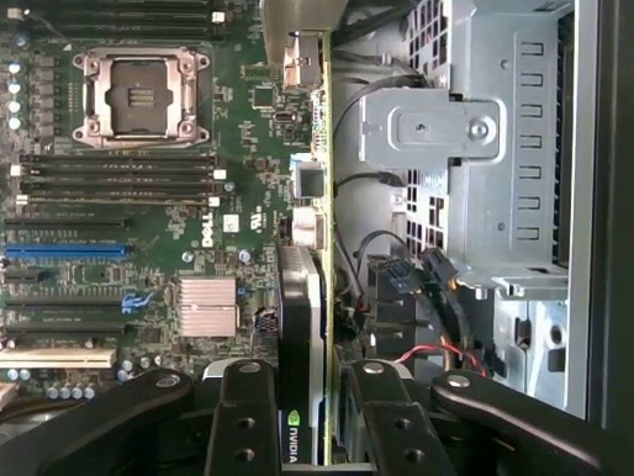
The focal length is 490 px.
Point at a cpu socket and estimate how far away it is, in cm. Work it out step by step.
Location: (138, 90)
Edges: (82, 97), (198, 99)
Apparent span = √((198 − 82)² + (99 − 97)²) = 116 px
Physical span ≈ 8.6 cm
Depth = focal length × physical span / apparent span = 490 × 8.6 / 116 = 36.3 cm
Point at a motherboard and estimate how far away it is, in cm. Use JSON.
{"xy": [119, 133], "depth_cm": 36.4}
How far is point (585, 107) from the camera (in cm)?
23.0
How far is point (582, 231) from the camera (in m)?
0.232
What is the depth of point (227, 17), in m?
0.365
